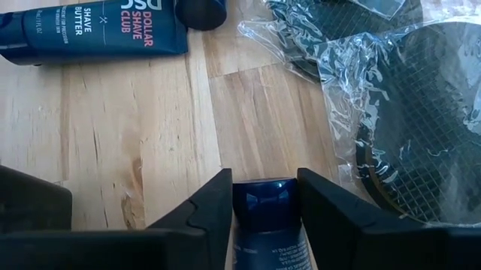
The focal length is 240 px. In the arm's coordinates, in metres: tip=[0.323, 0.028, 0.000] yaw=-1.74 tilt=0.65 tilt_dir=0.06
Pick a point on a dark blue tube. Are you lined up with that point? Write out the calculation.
Dark blue tube: pixel (264, 218)
Where the gripper would land if it went straight down: (269, 176)
Gap right in the image ≈ -0.001 m
Gap up in the image ≈ -0.017 m
Image right, in the arm's axes = (cos(yaw), sin(yaw)) = (cos(-1.74), sin(-1.74)) = (-0.168, -0.986)
Image up, in the arm's axes = (-sin(yaw), cos(yaw)) = (0.986, -0.168)
Move = gap right * image right + gap up * image up = -0.001 * (-0.168, -0.986) + (-0.017) * (0.986, -0.168) = (-0.017, 0.004) m
Goal = tip + move = (0.323, 0.028) + (-0.017, 0.004) = (0.306, 0.032) m
Length of the move = sqrt((-0.017)^2 + 0.004^2) = 0.017 m
Lined up (within 0.02 m)? 0.017 < 0.02, so yes
